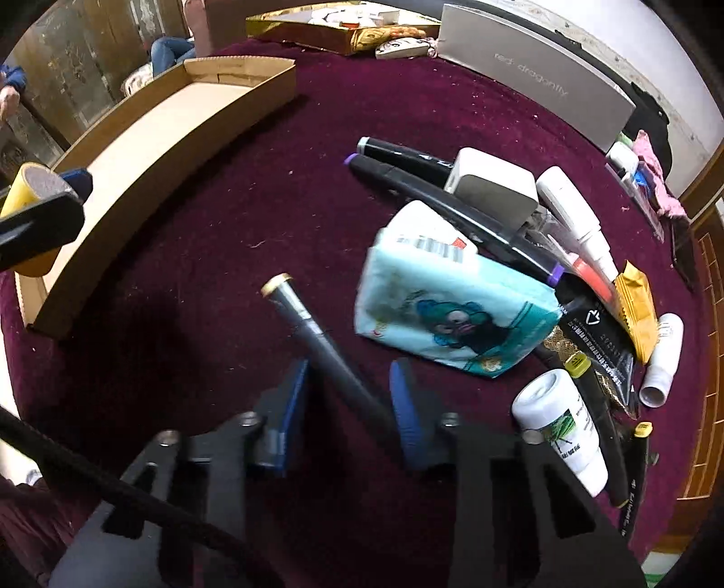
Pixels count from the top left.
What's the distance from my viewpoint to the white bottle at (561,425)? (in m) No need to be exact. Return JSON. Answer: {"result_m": 0.09}
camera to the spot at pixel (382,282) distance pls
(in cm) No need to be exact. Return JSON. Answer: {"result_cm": 10}
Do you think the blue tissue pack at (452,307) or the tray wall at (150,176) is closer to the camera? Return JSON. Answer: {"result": "blue tissue pack"}
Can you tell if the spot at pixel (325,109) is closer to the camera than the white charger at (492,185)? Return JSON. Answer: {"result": false}
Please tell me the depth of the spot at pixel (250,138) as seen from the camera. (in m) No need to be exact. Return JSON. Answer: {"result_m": 0.19}
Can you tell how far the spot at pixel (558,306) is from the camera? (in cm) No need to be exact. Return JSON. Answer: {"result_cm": 8}
